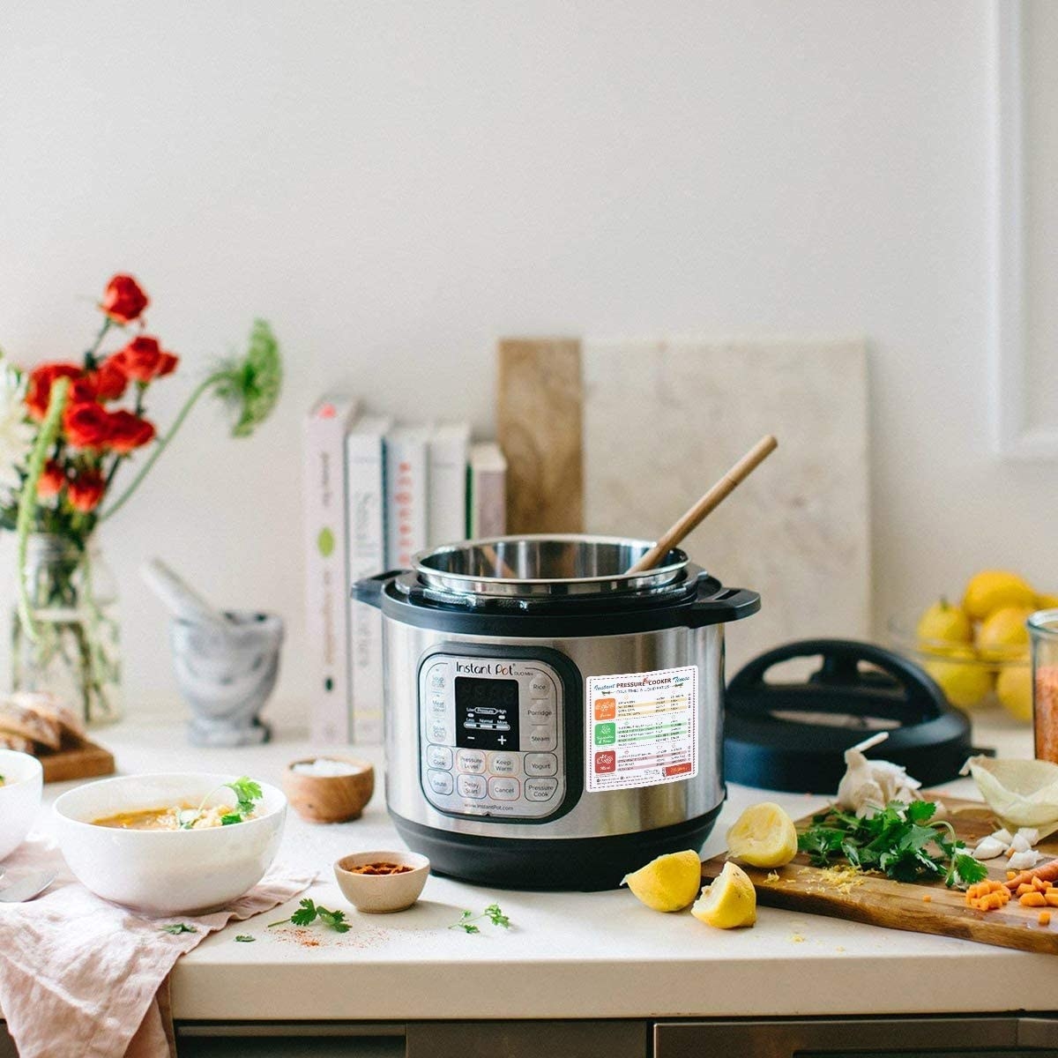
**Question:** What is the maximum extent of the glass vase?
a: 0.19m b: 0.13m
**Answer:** a

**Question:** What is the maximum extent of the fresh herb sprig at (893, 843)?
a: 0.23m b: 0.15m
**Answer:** b

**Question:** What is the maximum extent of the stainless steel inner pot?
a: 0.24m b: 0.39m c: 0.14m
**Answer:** a

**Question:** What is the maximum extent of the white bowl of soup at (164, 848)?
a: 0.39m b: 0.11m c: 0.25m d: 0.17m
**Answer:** d

